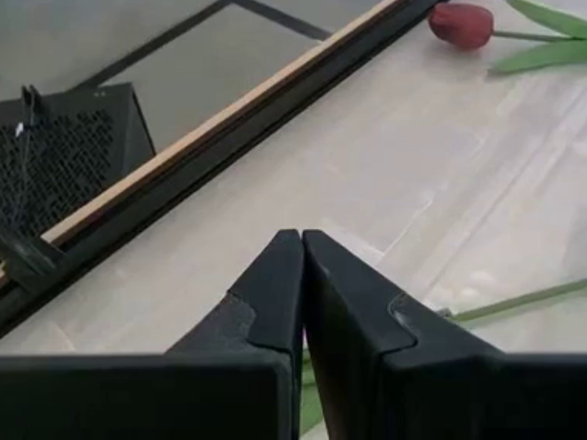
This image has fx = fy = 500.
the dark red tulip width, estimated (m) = 0.046
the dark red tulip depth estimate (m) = 0.373
